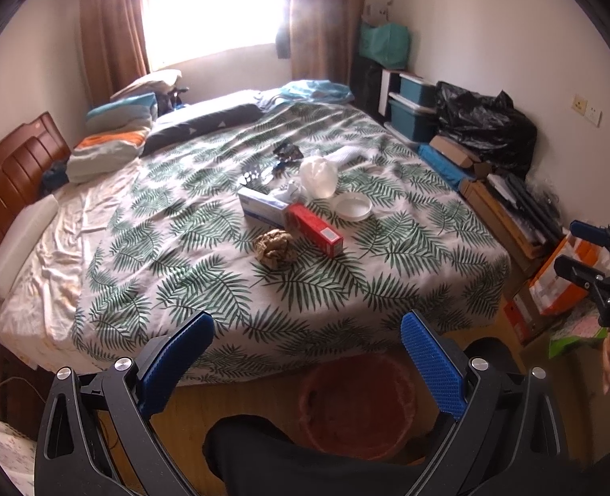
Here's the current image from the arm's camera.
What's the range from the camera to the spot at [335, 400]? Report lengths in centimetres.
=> approximately 57.7 cm
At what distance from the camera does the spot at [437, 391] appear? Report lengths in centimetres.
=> approximately 7.3 cm
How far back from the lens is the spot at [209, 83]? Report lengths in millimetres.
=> approximately 1714 mm
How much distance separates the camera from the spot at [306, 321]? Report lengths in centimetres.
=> approximately 39.3 cm
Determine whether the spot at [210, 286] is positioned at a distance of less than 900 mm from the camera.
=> yes
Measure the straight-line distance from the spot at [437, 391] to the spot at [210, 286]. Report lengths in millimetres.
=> approximately 424 mm
